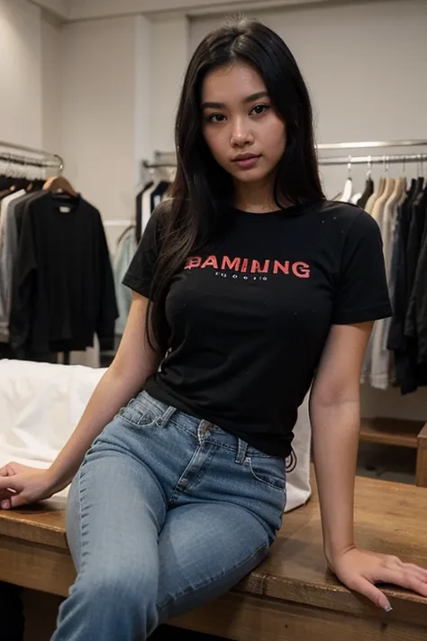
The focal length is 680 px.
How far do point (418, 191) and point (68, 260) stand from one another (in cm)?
145

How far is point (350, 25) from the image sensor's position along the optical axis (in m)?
3.10

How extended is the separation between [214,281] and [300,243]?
0.48 ft

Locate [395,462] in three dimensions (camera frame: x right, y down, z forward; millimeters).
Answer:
(817, 637, 3047)

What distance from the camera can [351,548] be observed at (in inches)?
40.7

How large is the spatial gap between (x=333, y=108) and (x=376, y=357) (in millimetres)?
1288

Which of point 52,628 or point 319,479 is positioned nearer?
point 319,479

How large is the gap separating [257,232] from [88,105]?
265 centimetres

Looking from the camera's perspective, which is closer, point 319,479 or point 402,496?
point 319,479

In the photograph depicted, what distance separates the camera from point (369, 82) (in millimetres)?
3092

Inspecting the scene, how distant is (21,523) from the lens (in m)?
1.23

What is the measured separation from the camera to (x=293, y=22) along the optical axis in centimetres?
320

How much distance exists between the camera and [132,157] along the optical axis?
3361mm

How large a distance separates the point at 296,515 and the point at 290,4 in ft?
8.44

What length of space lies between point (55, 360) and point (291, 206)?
2.25 metres

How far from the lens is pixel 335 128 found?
3.17 m

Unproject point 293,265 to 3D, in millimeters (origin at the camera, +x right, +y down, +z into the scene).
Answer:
(123, -85, 1048)

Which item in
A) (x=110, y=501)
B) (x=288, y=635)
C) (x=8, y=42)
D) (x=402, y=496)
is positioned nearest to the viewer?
(x=110, y=501)

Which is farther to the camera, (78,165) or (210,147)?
(78,165)

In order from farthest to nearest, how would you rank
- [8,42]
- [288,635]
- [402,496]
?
1. [8,42]
2. [402,496]
3. [288,635]

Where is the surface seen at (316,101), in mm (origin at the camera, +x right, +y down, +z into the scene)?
(486, -1031, 3188)

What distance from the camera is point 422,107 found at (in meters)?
3.00

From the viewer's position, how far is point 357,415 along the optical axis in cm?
105
